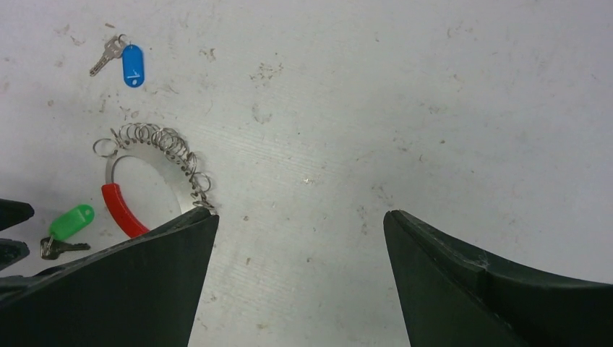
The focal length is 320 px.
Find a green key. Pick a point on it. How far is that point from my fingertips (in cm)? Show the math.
Where the fingertips would meet: at (297, 211), depth ≈ 14.9 cm
Green key: at (73, 220), depth ≈ 32.8 cm
Ahead = object depth − fingertip depth = 32.8 − 14.9 = 17.9 cm
Right of the fingertips ≈ -24.1 cm
Down from the fingertips ≈ 3.2 cm
Total distance = √(ahead² + right² + down²) = √(17.9² + (-24.1)² + 3.2²) = 30.2 cm
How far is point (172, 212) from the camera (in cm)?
33.0
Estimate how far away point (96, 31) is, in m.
0.357
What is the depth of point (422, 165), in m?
0.326
